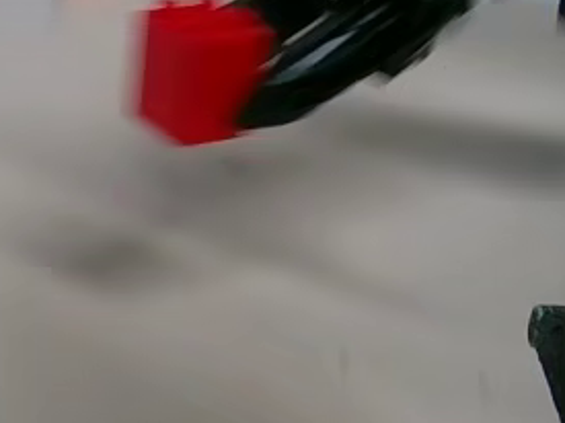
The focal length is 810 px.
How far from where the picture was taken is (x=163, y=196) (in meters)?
0.358

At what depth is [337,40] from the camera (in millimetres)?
295

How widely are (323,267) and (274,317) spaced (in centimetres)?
3.7

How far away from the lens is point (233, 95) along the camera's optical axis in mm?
282

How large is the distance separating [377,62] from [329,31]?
2.1cm

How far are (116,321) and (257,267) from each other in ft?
0.204

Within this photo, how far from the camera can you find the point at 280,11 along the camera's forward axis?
323mm

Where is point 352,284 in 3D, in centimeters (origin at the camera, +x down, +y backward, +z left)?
(2.8, -31.6, -2.6)

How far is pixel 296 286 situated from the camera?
31.3 centimetres

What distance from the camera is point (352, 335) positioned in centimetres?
29.1

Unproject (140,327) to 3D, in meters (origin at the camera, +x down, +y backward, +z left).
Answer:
(0.042, -0.287, 0.051)

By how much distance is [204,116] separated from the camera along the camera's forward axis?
0.918 feet

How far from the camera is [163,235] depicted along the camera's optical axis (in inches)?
13.15

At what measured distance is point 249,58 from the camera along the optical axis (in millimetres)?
278

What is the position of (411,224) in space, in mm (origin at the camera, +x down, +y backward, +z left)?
(6, -353, -54)
